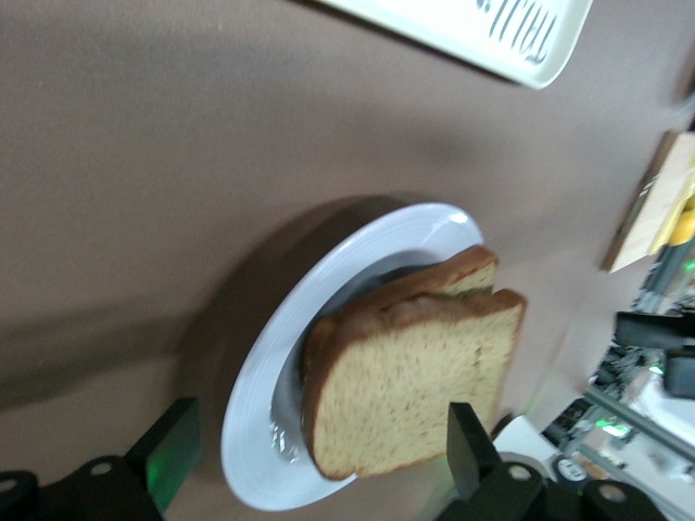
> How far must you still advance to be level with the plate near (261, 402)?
Roughly 0.046 m ahead of the tips.
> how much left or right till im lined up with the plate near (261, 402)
0.035 m left.
